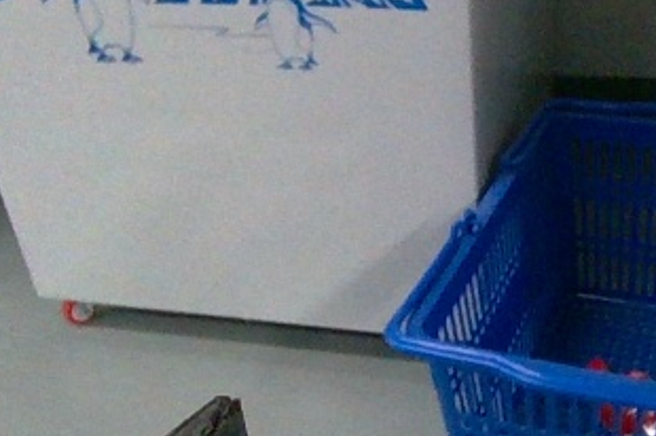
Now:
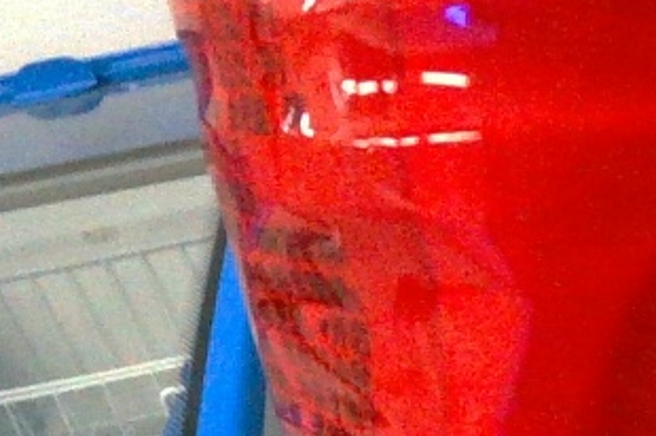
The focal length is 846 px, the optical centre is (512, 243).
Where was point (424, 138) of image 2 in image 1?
out of view
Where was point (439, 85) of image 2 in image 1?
out of view
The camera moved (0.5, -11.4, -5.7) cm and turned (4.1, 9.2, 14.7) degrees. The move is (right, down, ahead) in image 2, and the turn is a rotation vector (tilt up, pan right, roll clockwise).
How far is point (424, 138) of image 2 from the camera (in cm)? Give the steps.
Same point in image 1: out of view, so can't triangulate
Depth ~ 5.3 cm
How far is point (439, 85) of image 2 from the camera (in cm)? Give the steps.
Same point in image 1: out of view, so can't triangulate
Depth ~ 5.2 cm
